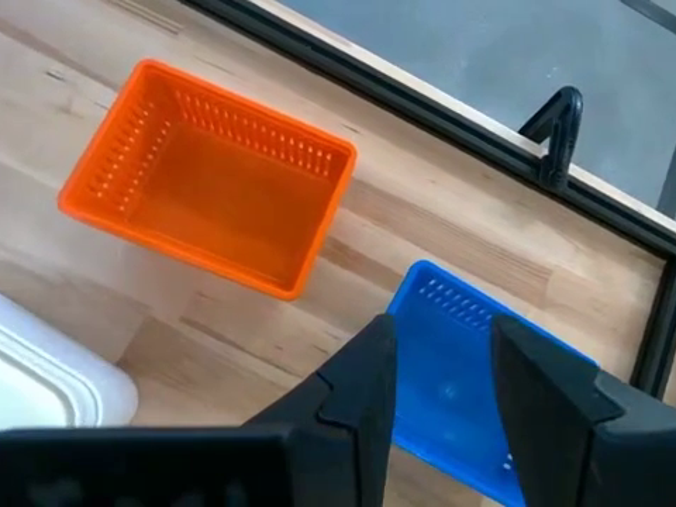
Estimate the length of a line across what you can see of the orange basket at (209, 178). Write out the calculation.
True size ~ 11.6 cm
Opposite edges: (175, 256), (242, 97)
Size in pixels = sqrt((242 - 175)**2 + (256 - 97)**2) = 173 px
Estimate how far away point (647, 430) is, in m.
0.06
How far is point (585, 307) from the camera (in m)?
0.40
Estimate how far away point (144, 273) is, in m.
0.34
